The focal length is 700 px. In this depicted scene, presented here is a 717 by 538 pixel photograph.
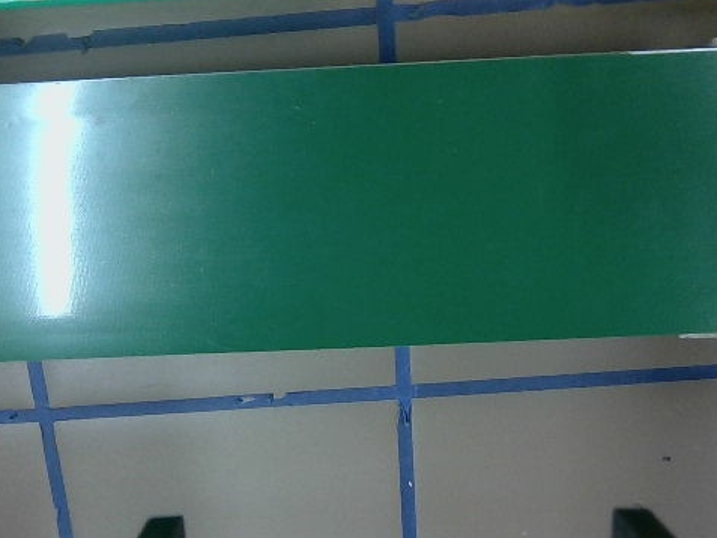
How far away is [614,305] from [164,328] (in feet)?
0.798

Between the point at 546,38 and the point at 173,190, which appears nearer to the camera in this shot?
the point at 173,190

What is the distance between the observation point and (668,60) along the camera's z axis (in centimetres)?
35.2

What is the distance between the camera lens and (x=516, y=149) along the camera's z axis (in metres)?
0.362

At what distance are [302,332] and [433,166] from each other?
113 mm

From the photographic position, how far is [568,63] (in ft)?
1.157

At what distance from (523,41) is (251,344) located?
0.238 meters

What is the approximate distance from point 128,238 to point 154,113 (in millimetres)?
67

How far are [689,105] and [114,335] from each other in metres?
0.324

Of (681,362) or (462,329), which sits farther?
(681,362)

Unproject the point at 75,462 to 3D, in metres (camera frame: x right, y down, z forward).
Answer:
(-0.196, 0.134, 0.479)

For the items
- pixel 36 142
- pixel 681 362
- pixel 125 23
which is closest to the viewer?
pixel 36 142

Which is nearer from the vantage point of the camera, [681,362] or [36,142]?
[36,142]

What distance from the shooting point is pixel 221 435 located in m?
0.474

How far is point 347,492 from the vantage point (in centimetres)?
48.4

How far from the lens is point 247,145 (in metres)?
0.362

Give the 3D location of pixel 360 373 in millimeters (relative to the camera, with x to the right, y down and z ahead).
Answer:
(1, 70, 464)

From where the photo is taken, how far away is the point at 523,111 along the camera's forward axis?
0.358 m

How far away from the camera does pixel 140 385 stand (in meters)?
0.466

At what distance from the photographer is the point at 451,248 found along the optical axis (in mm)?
372

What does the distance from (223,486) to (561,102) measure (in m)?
0.331

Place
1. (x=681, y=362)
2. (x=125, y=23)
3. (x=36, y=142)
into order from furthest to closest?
(x=681, y=362), (x=125, y=23), (x=36, y=142)

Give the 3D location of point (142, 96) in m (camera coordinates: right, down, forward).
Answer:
(-0.111, -0.088, 0.357)
